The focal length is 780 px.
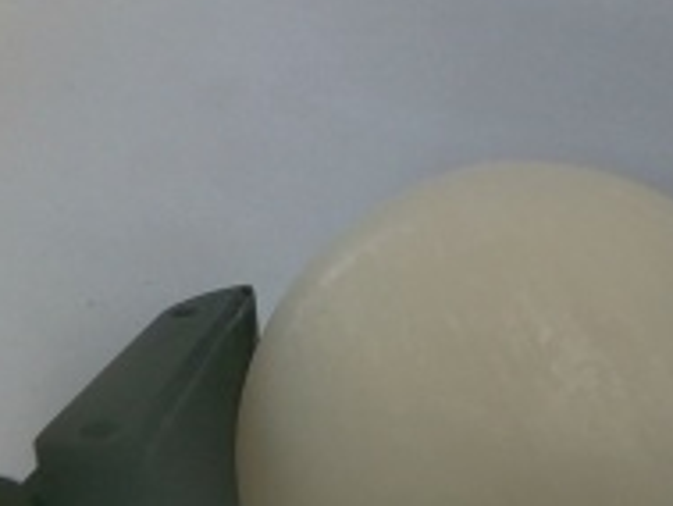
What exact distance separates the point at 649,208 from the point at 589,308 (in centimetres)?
1.4

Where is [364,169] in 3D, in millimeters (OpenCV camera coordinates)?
(5, -14, 136)

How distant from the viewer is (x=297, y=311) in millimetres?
80

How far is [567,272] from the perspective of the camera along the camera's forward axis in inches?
2.83

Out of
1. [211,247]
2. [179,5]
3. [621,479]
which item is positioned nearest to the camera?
[621,479]

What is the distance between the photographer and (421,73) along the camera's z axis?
14.0 cm

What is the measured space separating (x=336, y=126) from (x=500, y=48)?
33 millimetres

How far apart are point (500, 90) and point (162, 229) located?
6.4cm

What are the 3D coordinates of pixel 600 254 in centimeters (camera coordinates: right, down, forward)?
(2.6, 0.0, 7.2)

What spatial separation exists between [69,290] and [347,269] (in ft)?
0.262

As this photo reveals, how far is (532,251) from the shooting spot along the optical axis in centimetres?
7.3

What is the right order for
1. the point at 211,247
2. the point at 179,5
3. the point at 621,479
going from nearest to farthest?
the point at 621,479 < the point at 211,247 < the point at 179,5

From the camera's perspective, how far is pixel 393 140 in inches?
5.38

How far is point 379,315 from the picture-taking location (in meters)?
0.075

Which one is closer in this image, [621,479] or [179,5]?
[621,479]

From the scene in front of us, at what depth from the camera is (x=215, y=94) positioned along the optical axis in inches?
5.89

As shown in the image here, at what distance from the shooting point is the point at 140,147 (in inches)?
5.89

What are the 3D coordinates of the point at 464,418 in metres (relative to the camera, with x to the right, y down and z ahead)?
(0.012, 0.015, 0.070)

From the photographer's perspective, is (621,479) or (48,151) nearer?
(621,479)

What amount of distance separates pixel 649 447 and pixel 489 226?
0.026m

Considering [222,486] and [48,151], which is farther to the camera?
[48,151]

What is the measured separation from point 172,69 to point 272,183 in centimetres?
3.3

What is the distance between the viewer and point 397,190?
133mm
